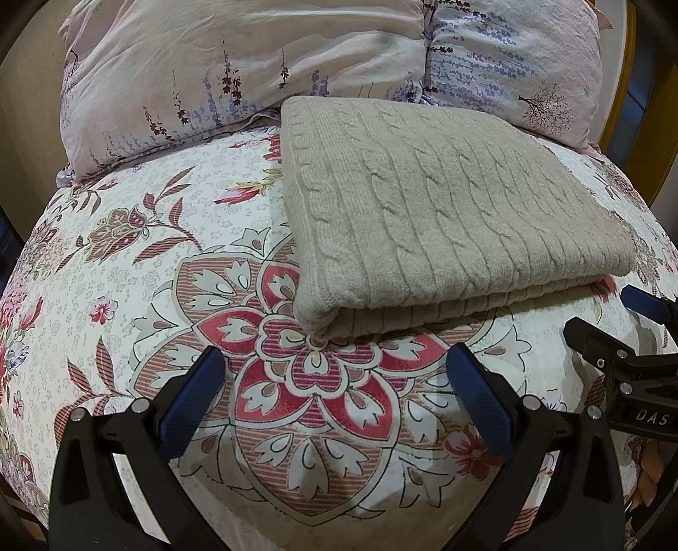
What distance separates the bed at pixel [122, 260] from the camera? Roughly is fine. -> 14 centimetres
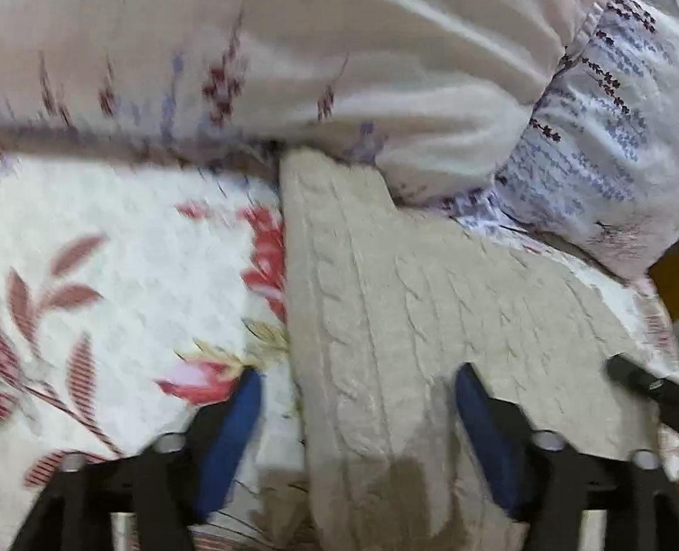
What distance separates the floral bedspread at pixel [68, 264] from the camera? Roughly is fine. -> 13 centimetres
